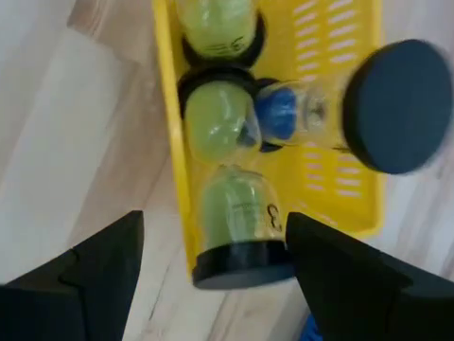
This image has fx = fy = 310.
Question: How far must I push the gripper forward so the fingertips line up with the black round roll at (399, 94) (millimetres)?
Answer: 11

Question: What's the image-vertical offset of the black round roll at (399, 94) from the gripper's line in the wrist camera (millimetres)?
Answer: up 44

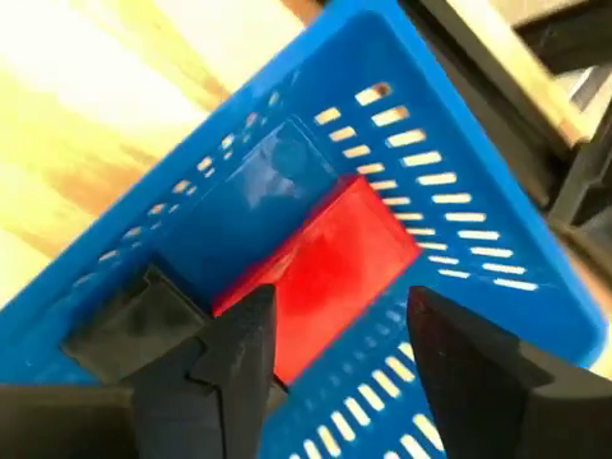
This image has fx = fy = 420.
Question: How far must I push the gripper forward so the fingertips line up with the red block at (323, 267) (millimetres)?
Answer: 31

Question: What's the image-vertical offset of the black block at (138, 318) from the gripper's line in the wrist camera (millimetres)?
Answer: down 11

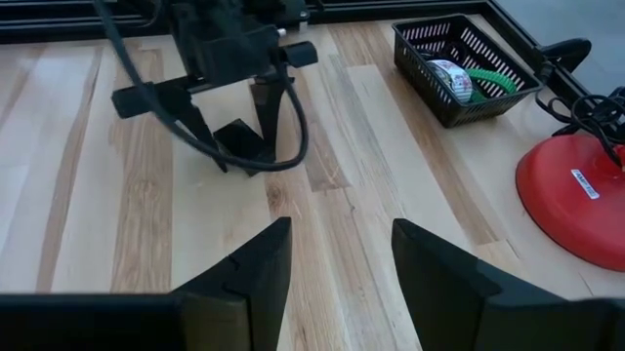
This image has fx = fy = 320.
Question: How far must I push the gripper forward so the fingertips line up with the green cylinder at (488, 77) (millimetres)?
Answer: 286

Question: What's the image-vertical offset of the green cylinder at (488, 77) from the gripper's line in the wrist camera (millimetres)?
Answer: up 36

